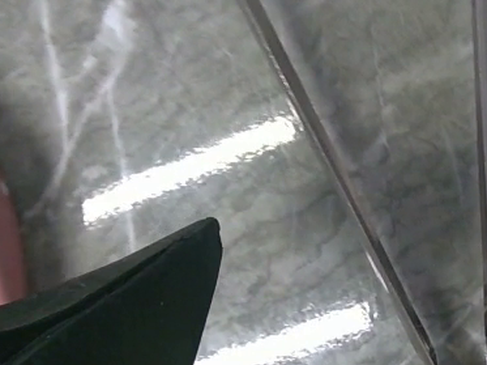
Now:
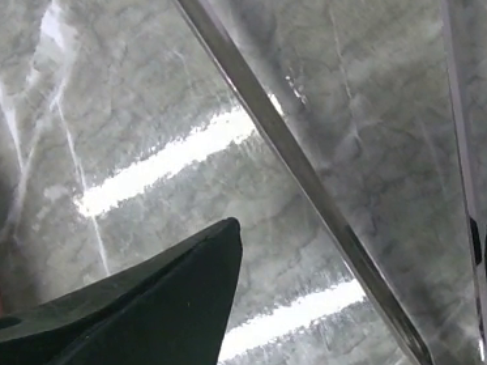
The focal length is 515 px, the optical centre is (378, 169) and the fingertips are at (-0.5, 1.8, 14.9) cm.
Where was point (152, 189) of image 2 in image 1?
[187, 176]
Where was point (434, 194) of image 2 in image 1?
[452, 202]
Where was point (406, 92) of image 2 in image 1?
[434, 106]
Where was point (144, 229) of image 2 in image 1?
[174, 214]
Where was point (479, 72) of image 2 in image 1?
out of view
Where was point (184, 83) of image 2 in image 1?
[230, 80]
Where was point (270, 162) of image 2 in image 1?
[302, 160]
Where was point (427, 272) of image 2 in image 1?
[439, 276]
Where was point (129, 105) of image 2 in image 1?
[176, 96]
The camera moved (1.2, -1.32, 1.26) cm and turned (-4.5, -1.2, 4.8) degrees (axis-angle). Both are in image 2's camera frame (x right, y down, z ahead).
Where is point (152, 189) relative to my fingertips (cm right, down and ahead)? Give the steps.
Match in image 1: (187, 176)
Lens distortion: small
Without the rotation = (187, 176) rotated by (4.5, 1.2, -4.8) degrees = (199, 151)
Shift in x = 199 - 152 = 47 px
Pixels from centre = 199 - 378 = -179 px
Depth = (focal length * move right - pixels from centre * move ahead) / shift = (515 * 1.2 - (-179) * 1.26) / 47 = (618 - (-225.54)) / 47 = 843.54 / 47 = 17.9 cm
Right of the camera = (x - centre x) * depth / focal length = (152 - 378) * 17.9 / 515 = -7.9 cm
Down from the camera = (y - centre y) * depth / focal length = (189 - 169) * 17.9 / 515 = 0.7 cm
Offset = (right, down, depth) - fingertips = (-7.9, 0.7, 17.9) - (-0.5, 1.8, 14.9) = (-7.4, -1.1, 3.0) cm
Is that point where the fingertips would close? no
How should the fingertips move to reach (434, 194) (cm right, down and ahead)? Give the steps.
Match in image 1: (452, 202)
Lens distortion: small
Without the rotation = (452, 202) rotated by (4.5, 1.2, -4.8) degrees = (464, 155)
Shift in y = 155 - 194 = -39 px
Pixels from centre = 155 - 169 = -14 px
Depth = (focal length * move down - pixels from centre * move ahead) / shift = (515 * (-1.32) - (-14) * 1.26) / (-39) = (-679.8 - (-17.64)) / (-39) = -662.16 / (-39) = 17.0 cm
Right of the camera = (x - centre x) * depth / focal length = (434 - 378) * 17.0 / 515 = 1.8 cm
Down from the camera = (y - centre y) * depth / focal length = (194 - 169) * 17.0 / 515 = 0.8 cm
Offset = (right, down, depth) - fingertips = (1.8, 0.8, 17.0) - (-0.5, 1.8, 14.9) = (2.3, -1.0, 2.1) cm
Is that point where the fingertips would close? no
